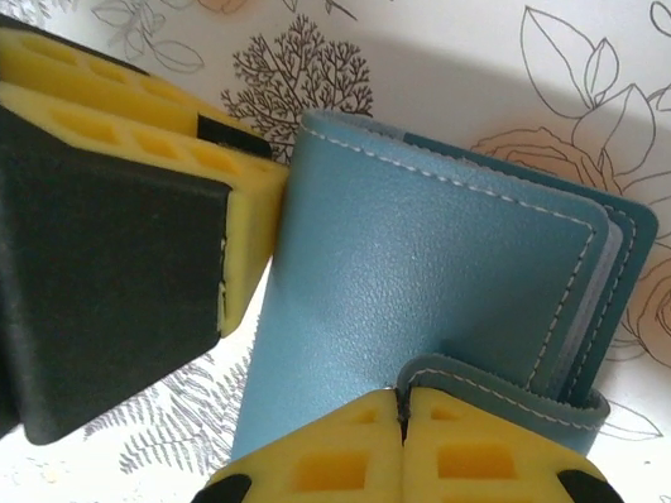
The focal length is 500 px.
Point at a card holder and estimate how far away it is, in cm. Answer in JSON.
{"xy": [422, 247], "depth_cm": 9.3}
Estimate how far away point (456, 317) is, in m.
0.093
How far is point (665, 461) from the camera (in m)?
0.106
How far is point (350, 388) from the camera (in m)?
0.105
